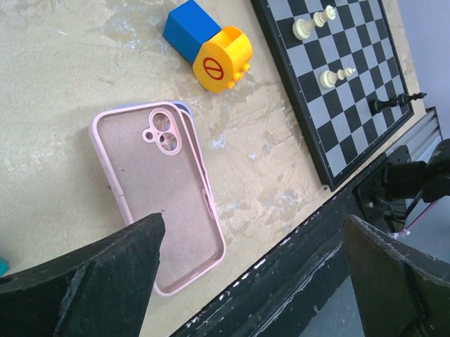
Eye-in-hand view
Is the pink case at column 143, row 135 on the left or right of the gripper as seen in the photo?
left
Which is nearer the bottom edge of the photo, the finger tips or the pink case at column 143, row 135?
the finger tips
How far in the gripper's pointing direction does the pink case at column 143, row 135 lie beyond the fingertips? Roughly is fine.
around 11 centimetres
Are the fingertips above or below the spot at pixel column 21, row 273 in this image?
above
